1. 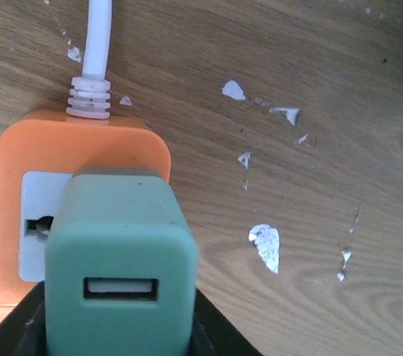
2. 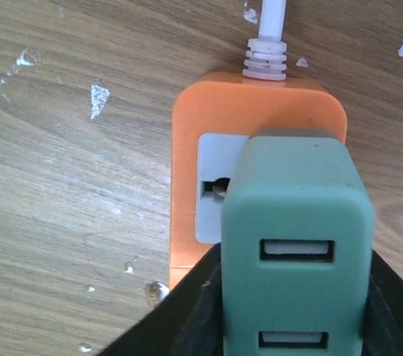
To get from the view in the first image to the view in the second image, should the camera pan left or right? Left.
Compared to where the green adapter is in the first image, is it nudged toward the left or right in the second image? Right.
